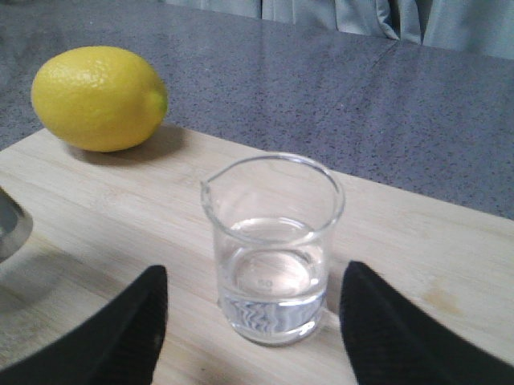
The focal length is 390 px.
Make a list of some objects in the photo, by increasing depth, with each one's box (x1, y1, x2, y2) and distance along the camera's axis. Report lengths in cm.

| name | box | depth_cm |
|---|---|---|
| shiny metal object | [0, 187, 33, 262] | 16.1 |
| yellow lemon | [31, 46, 168, 152] | 22.3 |

